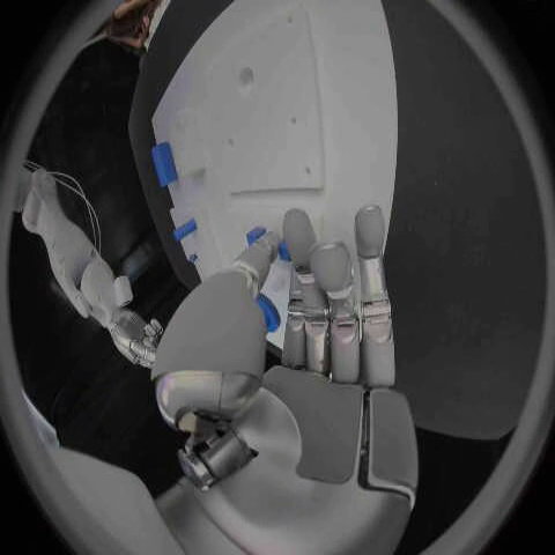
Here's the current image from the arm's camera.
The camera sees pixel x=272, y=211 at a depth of 0.138 m.
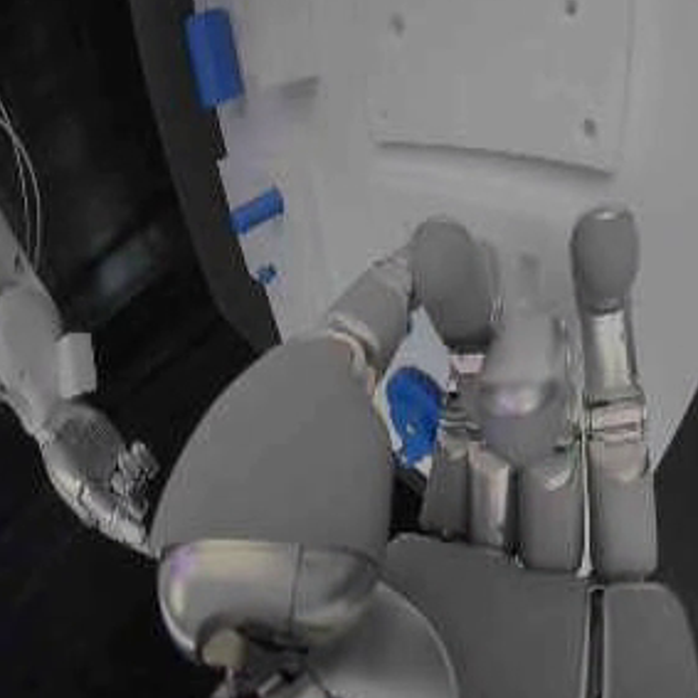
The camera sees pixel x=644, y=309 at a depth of 0.089 m.
